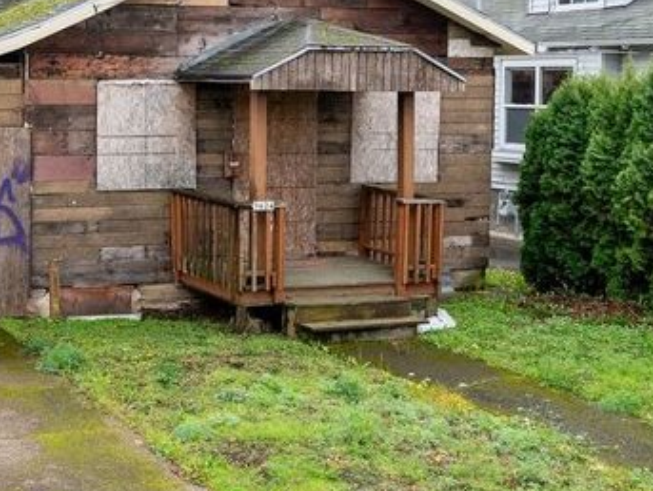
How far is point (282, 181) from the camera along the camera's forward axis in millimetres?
14447

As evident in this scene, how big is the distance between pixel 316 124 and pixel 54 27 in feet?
11.0

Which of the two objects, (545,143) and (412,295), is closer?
(412,295)

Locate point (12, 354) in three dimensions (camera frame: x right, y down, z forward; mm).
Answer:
(-2853, 1001, 11607)

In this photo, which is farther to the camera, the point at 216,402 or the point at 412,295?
the point at 412,295

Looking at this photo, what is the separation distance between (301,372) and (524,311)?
4511 millimetres

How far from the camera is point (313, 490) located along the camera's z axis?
24.9ft

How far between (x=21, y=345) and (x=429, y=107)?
5734 millimetres

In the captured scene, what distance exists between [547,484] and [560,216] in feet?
27.8

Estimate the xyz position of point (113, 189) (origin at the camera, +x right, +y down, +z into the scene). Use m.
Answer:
(-2.25, -0.59, 13.47)

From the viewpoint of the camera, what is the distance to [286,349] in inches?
478

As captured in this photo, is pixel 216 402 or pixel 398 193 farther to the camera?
pixel 398 193

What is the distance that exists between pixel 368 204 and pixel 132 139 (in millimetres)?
2952

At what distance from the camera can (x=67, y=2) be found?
535 inches

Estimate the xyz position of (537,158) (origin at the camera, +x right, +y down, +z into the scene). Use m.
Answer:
(2.68, -1.11, 16.65)

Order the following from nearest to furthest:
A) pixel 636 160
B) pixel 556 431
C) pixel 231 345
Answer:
pixel 556 431 < pixel 231 345 < pixel 636 160

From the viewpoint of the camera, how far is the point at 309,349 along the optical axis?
40.3 feet

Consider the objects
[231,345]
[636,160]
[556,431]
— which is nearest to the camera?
[556,431]

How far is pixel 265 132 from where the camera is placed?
43.6 ft

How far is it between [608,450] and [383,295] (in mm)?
4553

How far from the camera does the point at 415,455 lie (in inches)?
335

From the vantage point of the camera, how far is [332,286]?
13.3 meters

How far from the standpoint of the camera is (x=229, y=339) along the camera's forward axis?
492 inches
